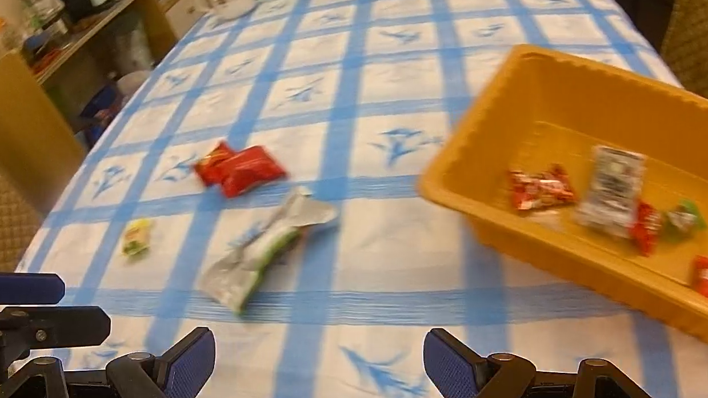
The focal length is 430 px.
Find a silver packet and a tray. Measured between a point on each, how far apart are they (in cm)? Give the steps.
Silver packet: at (263, 251), depth: about 31.9 cm
Tray: at (538, 112), depth: about 35.0 cm
Offset across the image: about 27.6 cm
Depth offset = 35.0 - 31.9 = 3.1 cm
Total distance = sqrt(offset across the image^2 + depth offset^2) = sqrt(27.6^2 + 3.1^2) = 27.8 cm
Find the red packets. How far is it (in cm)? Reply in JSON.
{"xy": [240, 169], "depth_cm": 37.8}
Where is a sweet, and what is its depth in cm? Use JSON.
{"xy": [136, 237], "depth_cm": 38.9}
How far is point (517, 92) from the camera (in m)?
0.324
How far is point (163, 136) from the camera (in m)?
0.521
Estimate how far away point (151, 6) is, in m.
1.217
